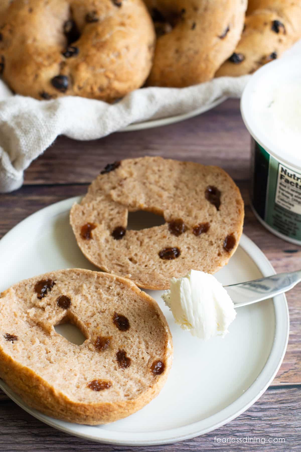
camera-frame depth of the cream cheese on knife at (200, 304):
13 inches
